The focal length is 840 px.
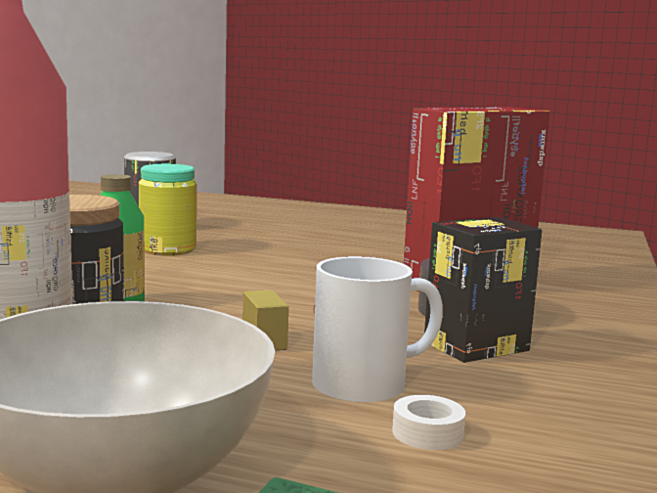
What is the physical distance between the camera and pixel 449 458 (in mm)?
572

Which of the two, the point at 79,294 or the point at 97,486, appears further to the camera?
the point at 79,294

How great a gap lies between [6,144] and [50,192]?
47mm

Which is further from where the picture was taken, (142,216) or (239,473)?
(142,216)

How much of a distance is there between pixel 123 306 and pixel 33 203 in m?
0.097

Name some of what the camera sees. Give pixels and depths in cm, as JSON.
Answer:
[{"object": "box", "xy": [472, 169], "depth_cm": 93.6}, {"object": "mug", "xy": [367, 327], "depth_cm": 64.2}]

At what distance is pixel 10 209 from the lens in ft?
1.896

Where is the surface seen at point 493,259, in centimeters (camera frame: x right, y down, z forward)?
(14.3, 1.1, 74.0)

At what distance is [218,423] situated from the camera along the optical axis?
0.455m

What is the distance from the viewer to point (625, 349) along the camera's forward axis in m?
0.805

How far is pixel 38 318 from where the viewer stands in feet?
1.890

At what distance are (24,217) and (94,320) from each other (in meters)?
0.088

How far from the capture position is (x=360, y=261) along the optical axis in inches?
27.76

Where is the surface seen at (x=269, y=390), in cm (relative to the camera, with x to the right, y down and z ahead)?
(-4.7, 11.5, 66.8)

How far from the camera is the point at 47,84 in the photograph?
581 mm

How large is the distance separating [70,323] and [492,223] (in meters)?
0.388

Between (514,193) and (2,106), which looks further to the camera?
(514,193)

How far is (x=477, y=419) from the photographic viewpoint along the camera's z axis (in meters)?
0.636
